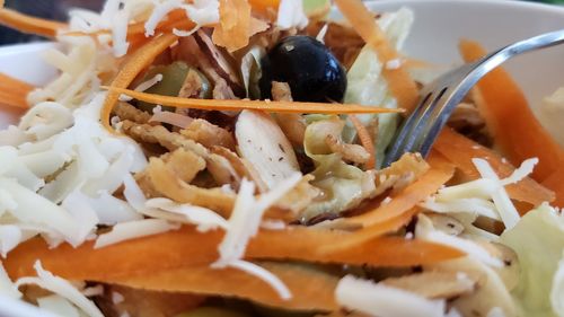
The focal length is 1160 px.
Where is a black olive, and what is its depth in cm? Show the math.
Pixel: (303, 70)
Opposite edges: (263, 58), (345, 84)
Apparent span = √((345 − 263)² + (84 − 58)²) = 86 px
Physical span ≈ 2.1 cm
Depth = focal length × physical span / apparent span = 1160 × 2.1 / 86 = 28.3 cm
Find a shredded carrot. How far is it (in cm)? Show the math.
Pixel: (206, 251)
Opposite edges: (7, 257), (457, 251)
Apparent span = √((457 − 7)² + (257 − 251)²) = 450 px
Physical span ≈ 8.9 cm
Depth = focal length × physical span / apparent span = 1160 × 8.9 / 450 = 22.9 cm
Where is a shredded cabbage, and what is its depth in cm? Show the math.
Pixel: (376, 84)
Opposite edges: (377, 165), (390, 14)
Apparent span = √((390 − 377)² + (165 − 14)²) = 152 px
Physical span ≈ 4.0 cm
Depth = focal length × physical span / apparent span = 1160 × 4.0 / 152 = 30.5 cm
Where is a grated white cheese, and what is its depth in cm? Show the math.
Pixel: (249, 229)
Opposite edges: (244, 270), (254, 184)
Apparent span = √((254 − 244)² + (270 − 184)²) = 87 px
Physical span ≈ 1.7 cm
Depth = focal length × physical span / apparent span = 1160 × 1.7 / 87 = 22.7 cm
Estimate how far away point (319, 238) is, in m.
0.228
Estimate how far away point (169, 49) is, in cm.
29.1
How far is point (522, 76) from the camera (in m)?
0.342
